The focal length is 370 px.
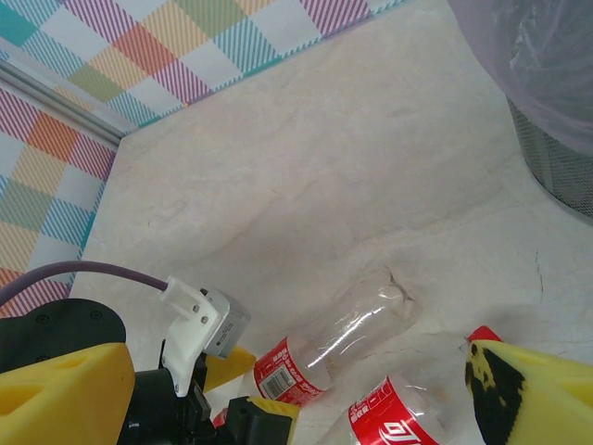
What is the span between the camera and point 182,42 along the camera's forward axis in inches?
25.45

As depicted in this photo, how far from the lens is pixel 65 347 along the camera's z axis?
0.20m

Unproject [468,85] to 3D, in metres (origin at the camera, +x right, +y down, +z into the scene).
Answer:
(0.195, -0.153, 0.400)

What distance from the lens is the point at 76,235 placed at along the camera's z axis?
2.711 ft

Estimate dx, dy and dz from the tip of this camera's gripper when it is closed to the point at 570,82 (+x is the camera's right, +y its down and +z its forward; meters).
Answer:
(0.087, -0.080, 0.023)

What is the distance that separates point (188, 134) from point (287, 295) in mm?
426

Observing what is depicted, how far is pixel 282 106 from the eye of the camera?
576 mm

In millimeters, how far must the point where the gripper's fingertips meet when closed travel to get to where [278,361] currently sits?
257

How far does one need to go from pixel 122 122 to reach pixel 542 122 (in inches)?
36.46

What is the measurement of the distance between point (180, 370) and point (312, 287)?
0.629ft

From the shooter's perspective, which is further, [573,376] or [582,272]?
[582,272]

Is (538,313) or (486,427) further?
(538,313)

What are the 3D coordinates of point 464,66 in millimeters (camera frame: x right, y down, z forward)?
(197, -180, 412)

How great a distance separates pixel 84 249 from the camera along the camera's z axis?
30.63 inches

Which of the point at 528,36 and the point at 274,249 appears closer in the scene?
the point at 528,36

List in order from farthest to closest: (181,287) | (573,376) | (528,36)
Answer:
(181,287), (528,36), (573,376)

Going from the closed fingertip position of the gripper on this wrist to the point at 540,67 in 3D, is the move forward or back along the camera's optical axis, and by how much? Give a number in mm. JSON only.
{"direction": "forward", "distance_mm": 27}

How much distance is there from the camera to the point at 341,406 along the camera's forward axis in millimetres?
349

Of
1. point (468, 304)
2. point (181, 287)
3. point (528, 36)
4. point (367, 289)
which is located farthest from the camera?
point (367, 289)

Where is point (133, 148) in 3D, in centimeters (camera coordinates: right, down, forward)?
(-36.1, -17.1, 82.8)

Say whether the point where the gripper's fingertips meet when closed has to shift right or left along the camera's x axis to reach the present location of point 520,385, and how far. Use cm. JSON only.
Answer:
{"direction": "right", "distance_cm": 4.4}

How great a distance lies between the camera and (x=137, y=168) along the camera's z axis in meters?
0.78

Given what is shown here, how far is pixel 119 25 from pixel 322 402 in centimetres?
67.3

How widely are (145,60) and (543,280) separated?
0.73m

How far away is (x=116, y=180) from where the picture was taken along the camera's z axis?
821 millimetres

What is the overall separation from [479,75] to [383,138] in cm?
12.1

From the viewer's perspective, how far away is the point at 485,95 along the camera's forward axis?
1.258 feet
